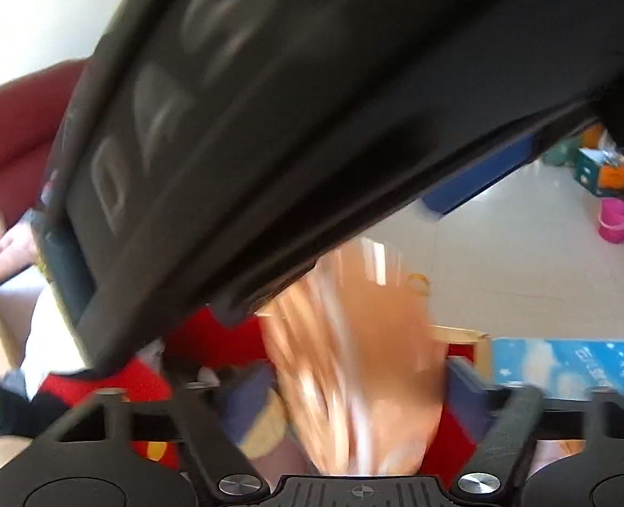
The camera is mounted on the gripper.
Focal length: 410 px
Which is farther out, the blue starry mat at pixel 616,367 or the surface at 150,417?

the blue starry mat at pixel 616,367

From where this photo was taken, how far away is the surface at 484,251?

About 1.48m from the camera.

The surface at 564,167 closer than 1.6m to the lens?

No.

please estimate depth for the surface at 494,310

I'd estimate 1.20m.

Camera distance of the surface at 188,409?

I'd estimate 0.09m.

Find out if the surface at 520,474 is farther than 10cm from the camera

No.

